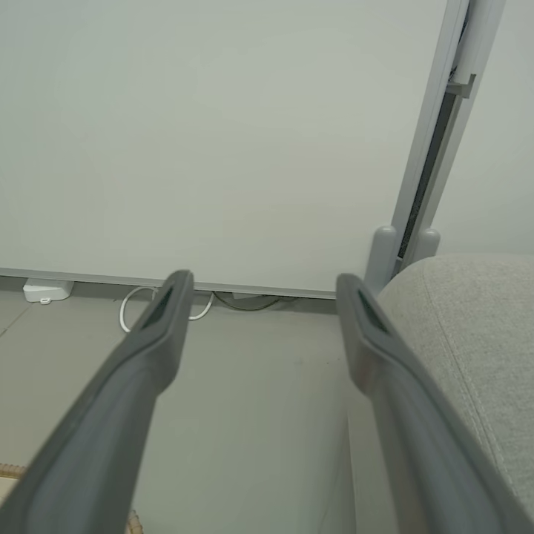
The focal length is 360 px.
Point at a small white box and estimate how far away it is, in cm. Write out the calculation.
Position in the image: (44, 290)
Edge pixels: (23, 289), (69, 293)
Apparent span = sqrt((69 - 23)**2 + (293 - 289)**2) = 46 px
Real span ~ 9.8 cm
Distance = focal length * real span / apparent span = 360 * 9.8 / 46 = 76.7 cm
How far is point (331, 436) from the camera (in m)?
0.57
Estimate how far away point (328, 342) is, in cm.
74.5
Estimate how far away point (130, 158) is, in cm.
62.1
